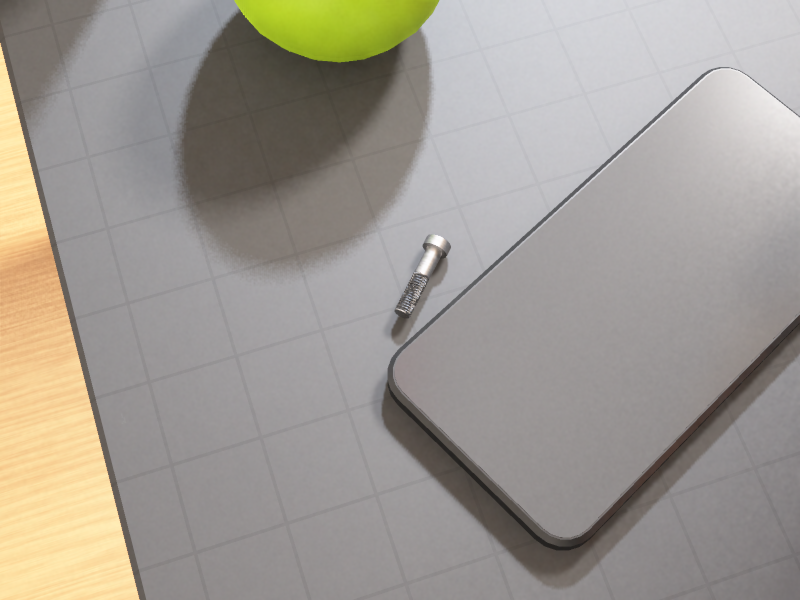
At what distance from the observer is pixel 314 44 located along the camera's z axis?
0.36 metres

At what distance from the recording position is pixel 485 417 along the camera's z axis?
1.127ft

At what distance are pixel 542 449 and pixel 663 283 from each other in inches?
2.40

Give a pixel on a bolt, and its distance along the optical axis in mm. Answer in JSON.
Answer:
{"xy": [422, 273], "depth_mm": 362}

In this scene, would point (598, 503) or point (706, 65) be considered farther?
point (706, 65)

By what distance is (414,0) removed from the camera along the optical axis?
36.0 cm

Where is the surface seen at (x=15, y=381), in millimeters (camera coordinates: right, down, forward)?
(-403, 85, 1333)

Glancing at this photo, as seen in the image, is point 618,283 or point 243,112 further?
point 243,112

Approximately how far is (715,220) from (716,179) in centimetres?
1.4

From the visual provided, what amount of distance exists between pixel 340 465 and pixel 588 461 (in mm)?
67

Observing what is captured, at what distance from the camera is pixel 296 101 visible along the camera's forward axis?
39.2cm

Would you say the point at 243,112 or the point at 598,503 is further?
the point at 243,112

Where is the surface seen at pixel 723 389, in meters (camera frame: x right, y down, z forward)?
(0.088, 0.024, 0.348)

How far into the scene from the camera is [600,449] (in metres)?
0.34

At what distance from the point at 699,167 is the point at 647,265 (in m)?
0.04

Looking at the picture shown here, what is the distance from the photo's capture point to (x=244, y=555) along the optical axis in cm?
33.6

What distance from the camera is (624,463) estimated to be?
13.35 inches

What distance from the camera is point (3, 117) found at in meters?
1.46
